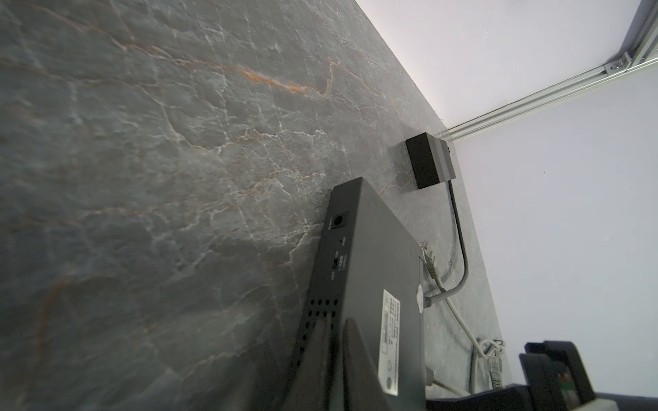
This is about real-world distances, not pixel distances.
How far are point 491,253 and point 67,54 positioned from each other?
2.656 feet

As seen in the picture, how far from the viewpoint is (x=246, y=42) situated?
0.429ft

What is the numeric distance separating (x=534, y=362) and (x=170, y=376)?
0.188 m

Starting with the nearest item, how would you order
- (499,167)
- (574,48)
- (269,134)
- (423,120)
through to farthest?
(269,134) → (423,120) → (574,48) → (499,167)

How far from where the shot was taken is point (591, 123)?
0.579m

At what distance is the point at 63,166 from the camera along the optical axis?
6.5 centimetres

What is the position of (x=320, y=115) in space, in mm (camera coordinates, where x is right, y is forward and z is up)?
(-9, 173, 61)

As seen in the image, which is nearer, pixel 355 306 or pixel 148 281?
pixel 148 281

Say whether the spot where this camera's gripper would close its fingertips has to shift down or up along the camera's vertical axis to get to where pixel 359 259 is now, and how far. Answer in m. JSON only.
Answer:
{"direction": "up", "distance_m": 0.023}

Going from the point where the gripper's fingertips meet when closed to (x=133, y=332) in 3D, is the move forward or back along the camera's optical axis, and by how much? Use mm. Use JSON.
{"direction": "back", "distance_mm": 25}

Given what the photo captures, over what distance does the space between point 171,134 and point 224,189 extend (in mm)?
27

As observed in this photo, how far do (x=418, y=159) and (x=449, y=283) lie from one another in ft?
0.568

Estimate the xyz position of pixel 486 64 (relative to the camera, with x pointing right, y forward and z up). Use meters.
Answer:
(0.328, 0.495, 0.275)

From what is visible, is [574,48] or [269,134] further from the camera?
[574,48]

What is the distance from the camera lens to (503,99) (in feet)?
2.086

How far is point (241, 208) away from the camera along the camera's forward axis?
105 millimetres

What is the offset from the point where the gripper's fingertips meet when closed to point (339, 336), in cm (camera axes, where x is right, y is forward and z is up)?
(0.3, 0.0, 0.0)

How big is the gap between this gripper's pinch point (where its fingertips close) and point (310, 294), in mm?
29

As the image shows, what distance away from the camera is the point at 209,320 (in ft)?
0.279

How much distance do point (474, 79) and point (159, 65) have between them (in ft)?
2.064

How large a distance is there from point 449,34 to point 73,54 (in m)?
0.496

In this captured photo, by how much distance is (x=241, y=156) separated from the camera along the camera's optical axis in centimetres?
11.1

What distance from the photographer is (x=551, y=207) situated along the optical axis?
1.993 ft

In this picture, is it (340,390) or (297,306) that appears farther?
(297,306)

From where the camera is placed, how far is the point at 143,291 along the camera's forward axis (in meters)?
0.073

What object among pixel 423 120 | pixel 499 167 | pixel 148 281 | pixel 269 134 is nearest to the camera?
pixel 148 281

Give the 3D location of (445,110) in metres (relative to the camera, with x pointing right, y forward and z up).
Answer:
(0.310, 0.641, 0.237)
